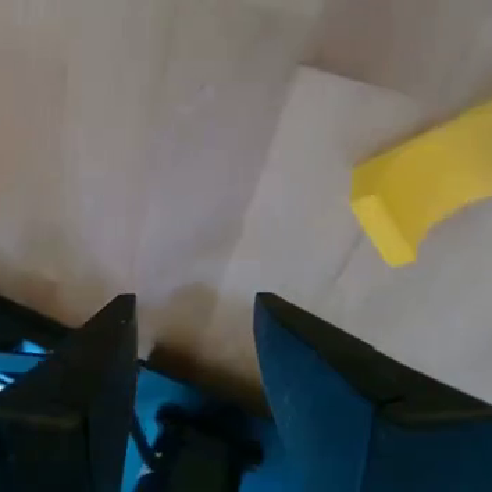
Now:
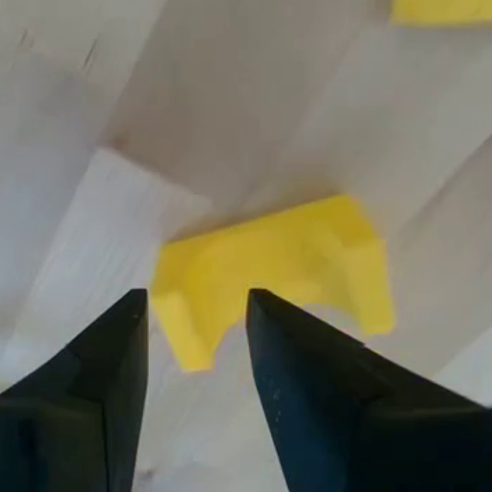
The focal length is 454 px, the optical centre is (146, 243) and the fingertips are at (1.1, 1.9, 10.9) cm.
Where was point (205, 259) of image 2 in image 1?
[400, 163]
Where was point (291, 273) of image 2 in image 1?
[490, 162]
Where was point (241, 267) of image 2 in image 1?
[439, 165]
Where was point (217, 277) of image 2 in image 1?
[415, 177]
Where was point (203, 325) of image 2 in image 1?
[404, 225]
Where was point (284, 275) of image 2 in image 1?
[483, 166]
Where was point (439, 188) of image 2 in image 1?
out of view
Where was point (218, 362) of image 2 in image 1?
[421, 255]
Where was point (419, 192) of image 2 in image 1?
out of view
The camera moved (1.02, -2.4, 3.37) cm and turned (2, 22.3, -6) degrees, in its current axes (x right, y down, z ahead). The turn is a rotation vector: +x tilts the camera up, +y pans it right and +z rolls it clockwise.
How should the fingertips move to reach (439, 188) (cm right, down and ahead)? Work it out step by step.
Match in image 1: out of view, so can't triangulate
Depth ≈ 13.2 cm
Right of the camera = (x − centre x) × depth / focal length = (439 − 146) × 13.2 / 454 = 8.5 cm
Down from the camera = (y − centre y) × depth / focal length = (188 − 243) × 13.2 / 454 = -1.6 cm
Offset = (right, down, depth) − fingertips = (8.5, -1.6, 13.2) − (1.1, 1.9, 10.9) = (7.4, -3.5, 2.3) cm
Between the fingers? no
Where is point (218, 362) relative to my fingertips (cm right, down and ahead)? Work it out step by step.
Match in image 1: (421, 255)
Lens distortion: small
Corrected for the turn = (421, 255) rotated by (-2, -22.3, 6) degrees = (215, 285)
Disparity in y = 285 − 362 = -77 px
Pixels from centre = 285 − 243 = 42 px
Depth = (focal length × move down − pixels from centre × move ahead) / disparity = (454 × (-2.4) − 42 × 3.37) / (-77) = (-1089.6 − 141.54) / (-77) = -1231.14 / (-77) = 16.0 cm
Right of the camera = (x − centre x) × depth / focal length = (218 − 146) × 16.0 / 454 = 2.5 cm
Down from the camera = (y − centre y) × depth / focal length = (362 − 243) × 16.0 / 454 = 4.2 cm
Offset = (right, down, depth) − fingertips = (2.5, 4.2, 16.0) − (1.1, 1.9, 10.9) = (1.4, 2.3, 5.1) cm
Between the fingers? no
